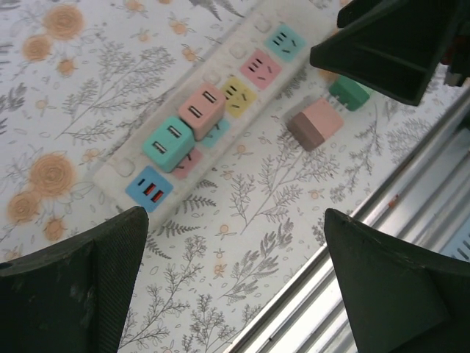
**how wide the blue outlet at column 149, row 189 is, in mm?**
34 mm

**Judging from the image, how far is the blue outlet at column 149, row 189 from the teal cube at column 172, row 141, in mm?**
64 mm

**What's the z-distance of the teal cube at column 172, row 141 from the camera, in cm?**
23.7 cm

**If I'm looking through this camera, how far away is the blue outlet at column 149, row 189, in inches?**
10.9 in

